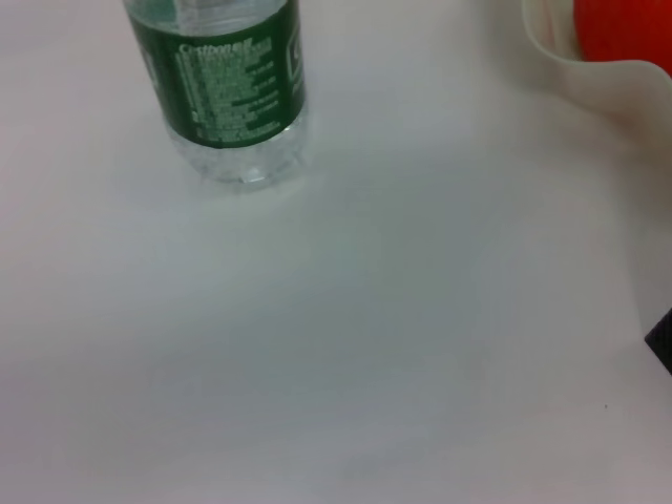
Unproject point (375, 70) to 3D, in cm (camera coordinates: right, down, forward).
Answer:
(1.5, -8.7, 30.4)

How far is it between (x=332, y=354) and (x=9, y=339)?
11.8 centimetres

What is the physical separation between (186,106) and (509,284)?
0.14 m

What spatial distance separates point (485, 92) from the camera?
11.63 inches

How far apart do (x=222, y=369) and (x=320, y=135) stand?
0.375 ft

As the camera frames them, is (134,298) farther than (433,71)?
No

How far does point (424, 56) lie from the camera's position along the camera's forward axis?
0.31 metres

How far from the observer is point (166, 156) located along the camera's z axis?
0.911 feet

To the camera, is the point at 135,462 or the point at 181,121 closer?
the point at 135,462

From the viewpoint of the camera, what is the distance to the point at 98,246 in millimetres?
254

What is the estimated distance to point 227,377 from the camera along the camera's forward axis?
0.740ft

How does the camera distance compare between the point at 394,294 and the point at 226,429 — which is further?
the point at 394,294

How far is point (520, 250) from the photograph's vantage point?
0.25 meters

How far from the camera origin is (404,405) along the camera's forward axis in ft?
0.72

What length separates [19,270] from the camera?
0.817ft

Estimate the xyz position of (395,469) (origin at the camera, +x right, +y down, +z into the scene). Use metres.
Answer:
(0.017, 0.070, 0.208)

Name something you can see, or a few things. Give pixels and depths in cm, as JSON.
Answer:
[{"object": "pale fruit plate", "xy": [588, 77], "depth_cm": 24.3}, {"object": "bottle", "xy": [223, 95], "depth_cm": 22.1}, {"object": "orange", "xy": [630, 25], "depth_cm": 26.0}]

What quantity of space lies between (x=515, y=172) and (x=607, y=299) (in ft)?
0.22
